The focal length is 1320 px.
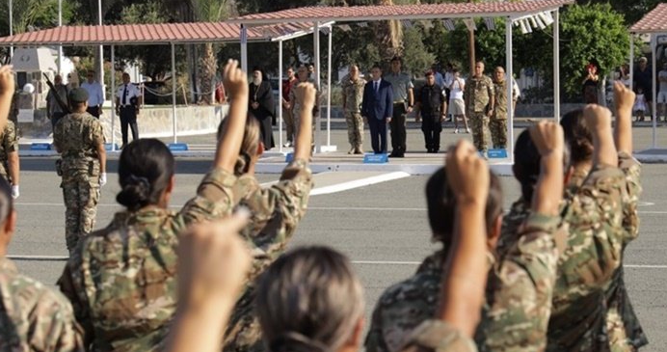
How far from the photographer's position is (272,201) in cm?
575

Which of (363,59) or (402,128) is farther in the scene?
(363,59)

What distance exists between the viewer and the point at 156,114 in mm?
37969

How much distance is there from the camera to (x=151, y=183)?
5004 mm

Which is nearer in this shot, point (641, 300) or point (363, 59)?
point (641, 300)

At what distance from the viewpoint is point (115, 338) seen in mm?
4800

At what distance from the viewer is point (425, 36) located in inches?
2321

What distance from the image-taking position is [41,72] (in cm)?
3523

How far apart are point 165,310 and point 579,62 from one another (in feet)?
132

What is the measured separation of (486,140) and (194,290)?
77.8 ft

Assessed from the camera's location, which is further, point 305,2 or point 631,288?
point 305,2

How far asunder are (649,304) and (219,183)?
6.43 metres

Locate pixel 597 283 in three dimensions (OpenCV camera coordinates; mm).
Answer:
(954, 387, 4804)

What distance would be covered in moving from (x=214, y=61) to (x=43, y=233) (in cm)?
3286

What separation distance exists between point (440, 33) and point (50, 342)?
53.8 metres

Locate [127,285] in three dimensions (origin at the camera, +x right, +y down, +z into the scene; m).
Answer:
(-0.73, 0.39, 4.71)

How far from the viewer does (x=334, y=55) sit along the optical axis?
56136 mm

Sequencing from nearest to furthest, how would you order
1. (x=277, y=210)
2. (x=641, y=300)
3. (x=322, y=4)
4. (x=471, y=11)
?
(x=277, y=210)
(x=641, y=300)
(x=471, y=11)
(x=322, y=4)

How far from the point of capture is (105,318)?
187 inches

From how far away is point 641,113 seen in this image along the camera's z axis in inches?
1636

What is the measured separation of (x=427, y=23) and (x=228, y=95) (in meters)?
53.9

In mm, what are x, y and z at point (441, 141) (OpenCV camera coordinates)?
(2736, -875, 33485)

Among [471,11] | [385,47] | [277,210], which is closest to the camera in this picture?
[277,210]
